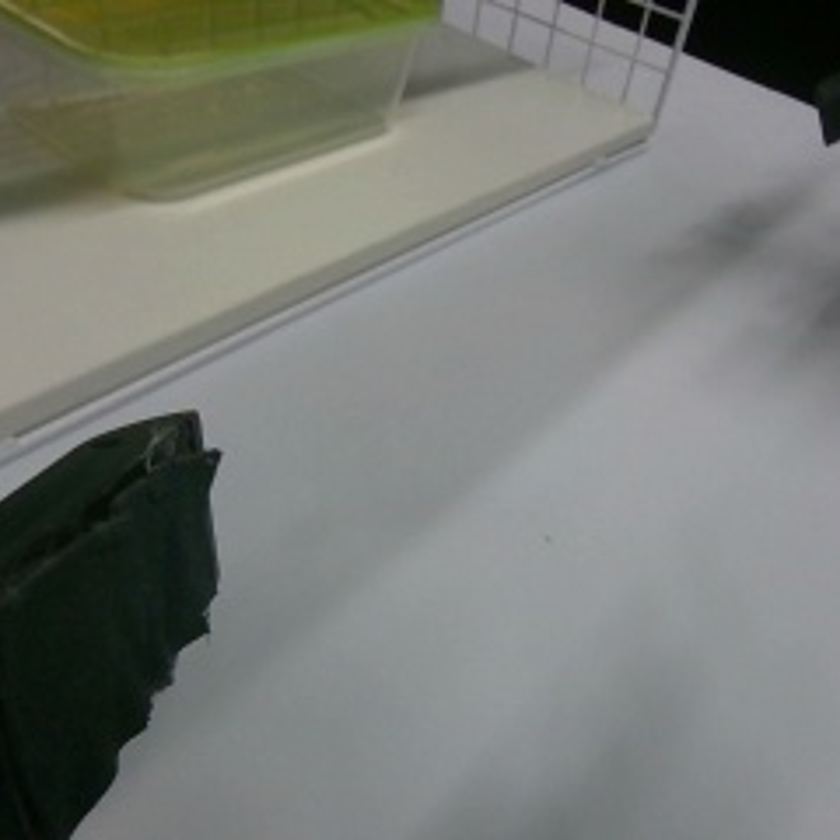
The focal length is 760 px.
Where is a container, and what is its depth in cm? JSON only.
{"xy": [183, 96], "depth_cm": 22.8}
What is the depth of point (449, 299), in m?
0.269
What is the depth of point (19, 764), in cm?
5.7
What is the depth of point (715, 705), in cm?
17.3
